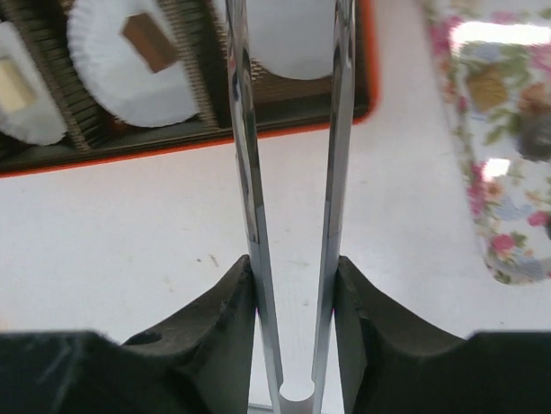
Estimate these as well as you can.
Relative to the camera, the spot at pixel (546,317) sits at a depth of 12.4 in.
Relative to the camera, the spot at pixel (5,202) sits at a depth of 16.2 in.
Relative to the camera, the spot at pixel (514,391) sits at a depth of 1.2 in.
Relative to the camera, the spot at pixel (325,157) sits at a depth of 11.5 in.
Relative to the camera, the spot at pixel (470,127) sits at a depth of 9.9 in.
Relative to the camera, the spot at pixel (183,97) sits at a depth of 11.3 in.
